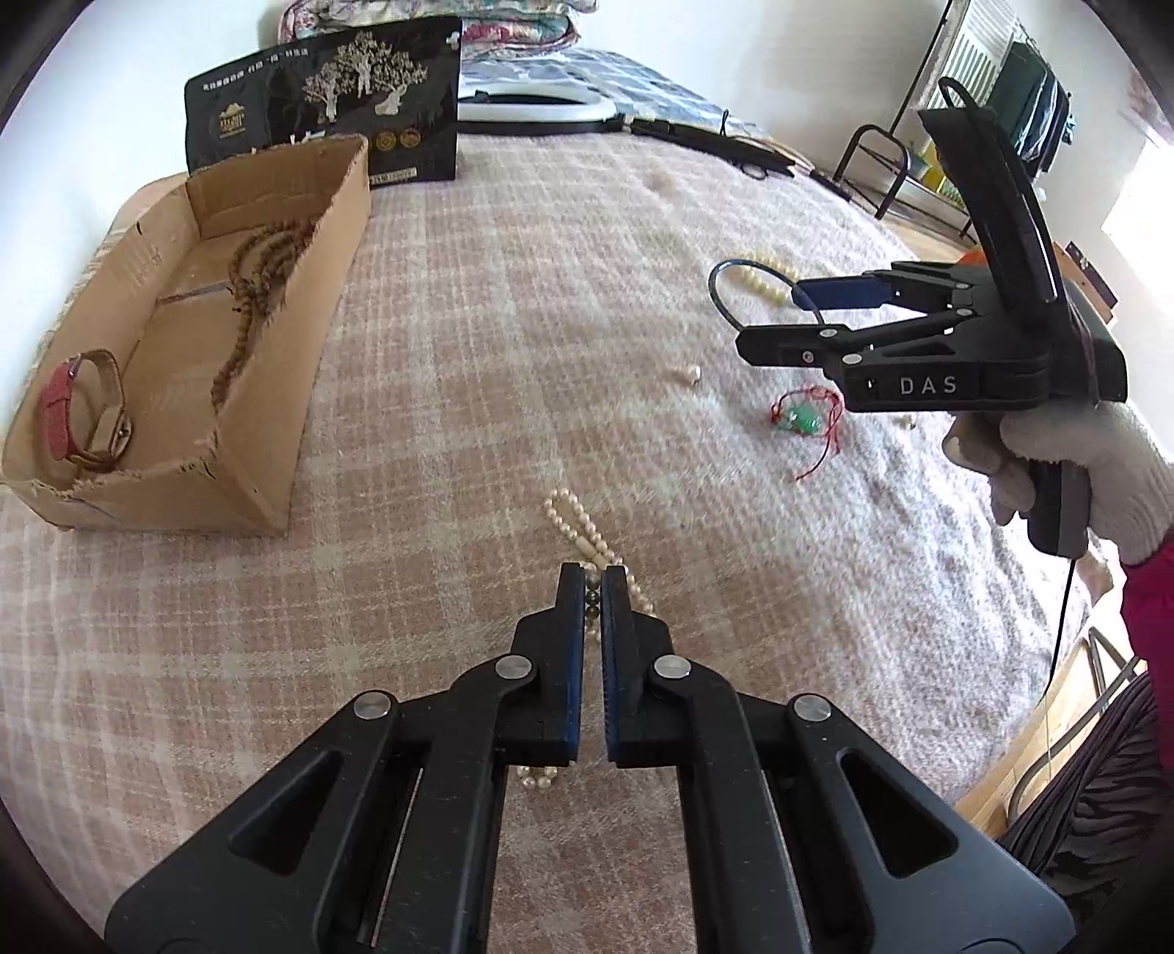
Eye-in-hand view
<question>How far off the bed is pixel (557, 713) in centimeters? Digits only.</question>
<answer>7.8</answer>
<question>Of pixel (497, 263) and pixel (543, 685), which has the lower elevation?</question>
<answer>pixel (497, 263)</answer>
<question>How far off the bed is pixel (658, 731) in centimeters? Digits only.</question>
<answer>8.3</answer>
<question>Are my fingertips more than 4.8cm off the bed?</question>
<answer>nope</answer>
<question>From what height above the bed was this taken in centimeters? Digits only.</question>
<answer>16.1</answer>
